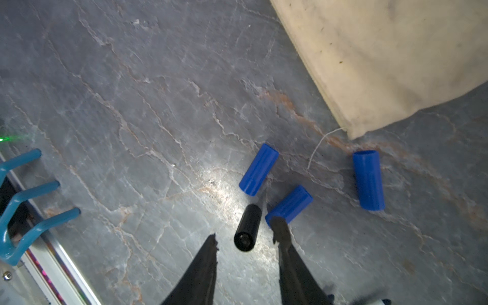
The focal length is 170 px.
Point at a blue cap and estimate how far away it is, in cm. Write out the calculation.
Location: (366, 158)
Edges: (365, 150), (372, 210)
Size in the image = √((372 − 365)² + (210 − 150)²) = 60 px
True size ≈ 3.6 cm
Depth = focal length × true size / size in the image = 170 × 3.6 / 60 = 10.2 cm
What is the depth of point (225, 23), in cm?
12.5
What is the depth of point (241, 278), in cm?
13.8
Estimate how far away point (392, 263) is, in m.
0.117
